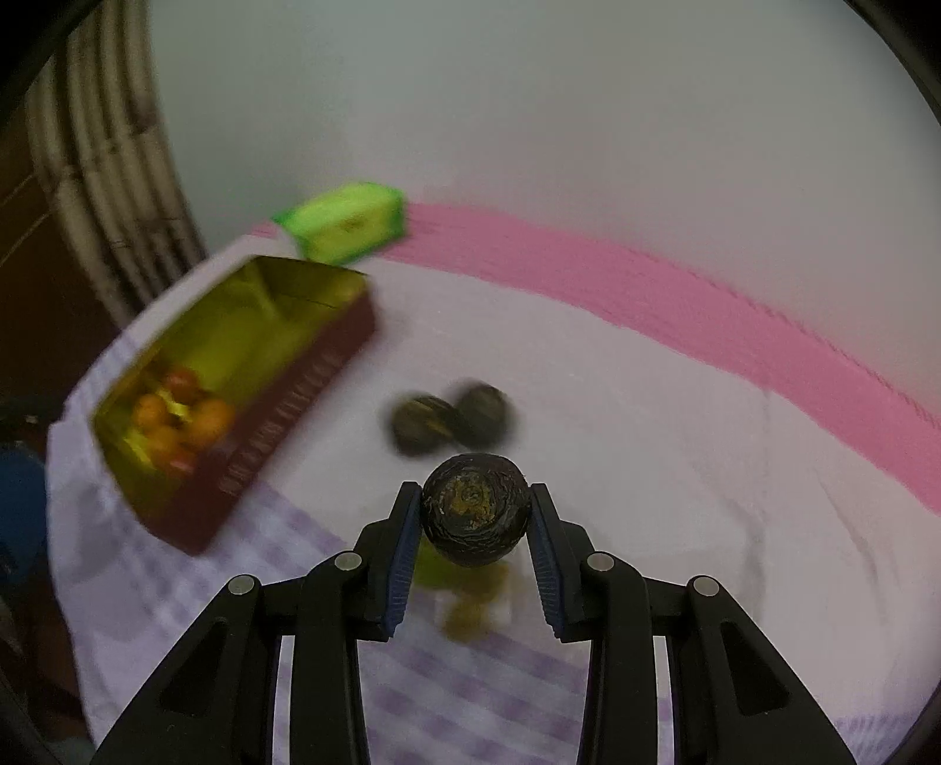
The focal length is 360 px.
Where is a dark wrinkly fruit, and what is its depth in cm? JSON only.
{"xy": [475, 509], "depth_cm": 10.6}
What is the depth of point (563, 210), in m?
0.376
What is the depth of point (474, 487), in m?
0.109
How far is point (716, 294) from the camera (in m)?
0.315
